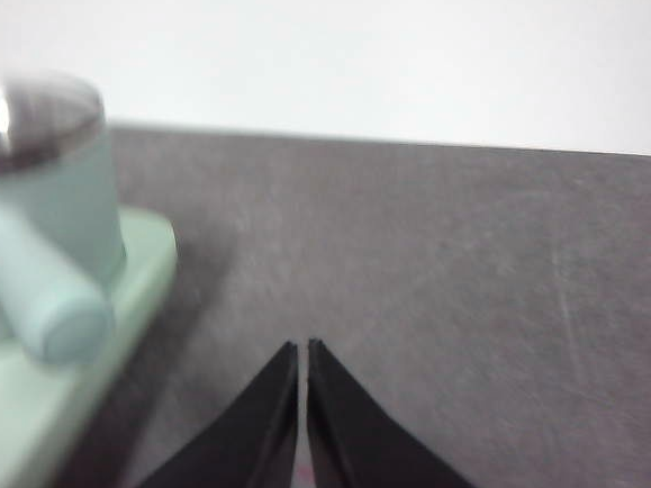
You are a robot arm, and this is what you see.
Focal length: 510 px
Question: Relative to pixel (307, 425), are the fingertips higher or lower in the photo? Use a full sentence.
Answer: The fingertips are higher in the photo.

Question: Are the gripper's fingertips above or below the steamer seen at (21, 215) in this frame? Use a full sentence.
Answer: In the frame, the gripper's fingertips are below the steamer seen at (21, 215).

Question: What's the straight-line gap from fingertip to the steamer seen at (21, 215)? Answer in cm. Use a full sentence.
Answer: The steamer seen at (21, 215) is located 16.8 centimetres from the end effector's fingertips.

